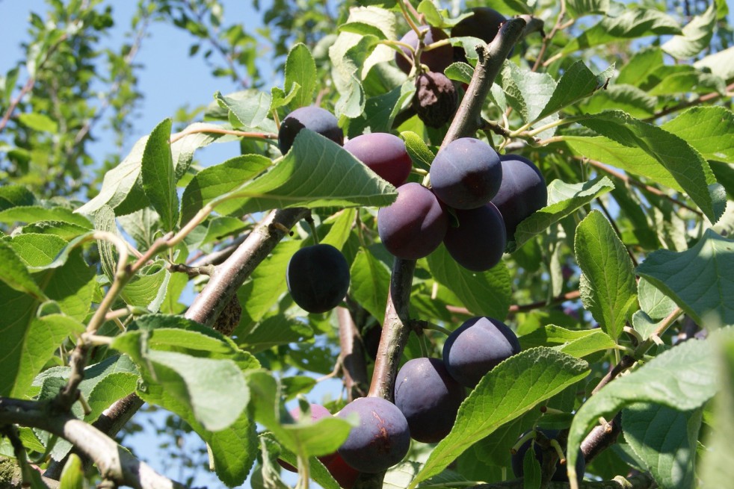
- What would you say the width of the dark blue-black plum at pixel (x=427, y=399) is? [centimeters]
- It measures about 3.4 cm.
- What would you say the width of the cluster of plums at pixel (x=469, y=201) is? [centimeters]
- It measures about 8.3 cm.
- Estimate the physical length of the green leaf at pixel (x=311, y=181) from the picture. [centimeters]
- That's around 7.3 cm.
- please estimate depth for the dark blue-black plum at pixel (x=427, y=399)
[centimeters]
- It's 48.3 cm away.
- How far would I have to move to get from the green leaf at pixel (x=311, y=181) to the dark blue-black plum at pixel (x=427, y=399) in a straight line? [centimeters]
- About 12.4 cm, straight-line.
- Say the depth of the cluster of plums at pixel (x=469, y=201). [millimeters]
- Looks like 484 mm.
